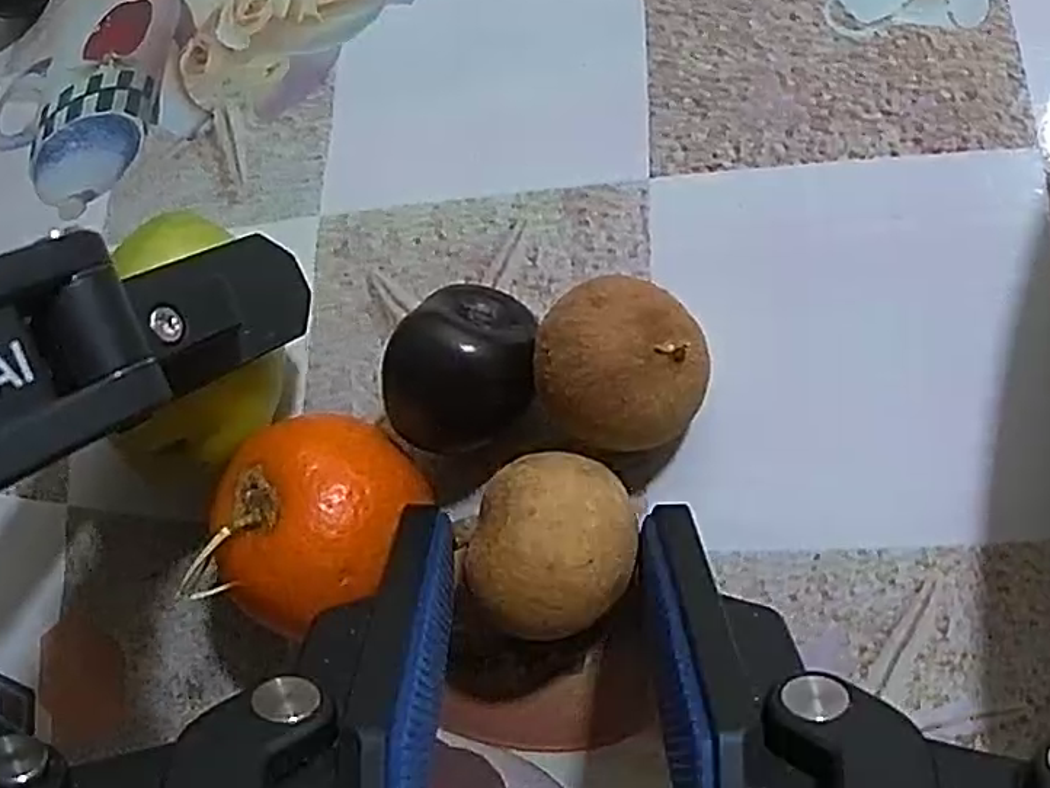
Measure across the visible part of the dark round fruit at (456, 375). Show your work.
Actual span ≈ 2.6 cm
Endpoints: (452, 451), (463, 284)
Span in pixels = √((463 − 452)² + (451 − 284)²) = 167 px
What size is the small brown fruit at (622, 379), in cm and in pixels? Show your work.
Actual span ≈ 2.5 cm
Endpoints: (622, 275), (622, 451)
Span in pixels = 451 − 275 = 176 px
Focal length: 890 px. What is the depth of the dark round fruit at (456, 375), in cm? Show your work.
Distance = focal length × actual span / span in pixels = 890 × 2.6 / 167 = 13.9 cm
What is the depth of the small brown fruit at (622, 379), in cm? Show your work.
Distance = focal length × actual span / span in pixels = 890 × 2.5 / 176 = 12.6 cm
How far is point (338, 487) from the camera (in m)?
0.125
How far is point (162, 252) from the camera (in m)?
0.147
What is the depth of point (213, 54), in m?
0.199
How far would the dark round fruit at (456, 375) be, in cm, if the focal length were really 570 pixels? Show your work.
Distance = focal length × actual span / span in pixels = 570 × 2.6 / 167 = 8.9 cm
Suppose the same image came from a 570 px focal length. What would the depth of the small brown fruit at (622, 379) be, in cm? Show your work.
Distance = focal length × actual span / span in pixels = 570 × 2.5 / 176 = 8.1 cm
